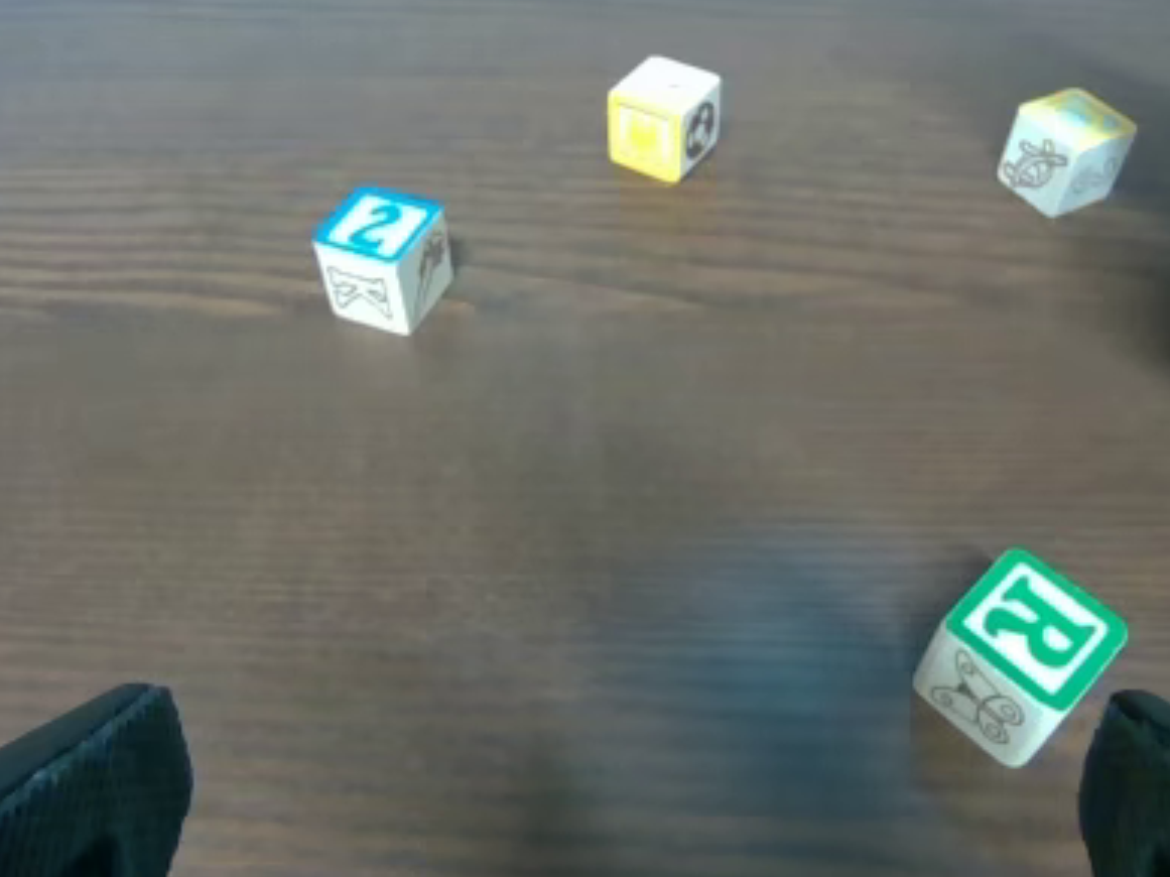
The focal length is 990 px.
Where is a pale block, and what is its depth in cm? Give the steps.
Location: (382, 240)
Edge pixels: (316, 247), (452, 274)
Apparent span = sqrt((452 - 316)**2 + (274 - 247)**2) = 139 px
Actual span ~ 4.3 cm
Depth = focal length * actual span / apparent span = 990 * 4.3 / 139 = 30.6 cm
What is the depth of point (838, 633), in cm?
23.9
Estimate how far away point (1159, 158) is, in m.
0.374
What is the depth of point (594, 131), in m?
0.382
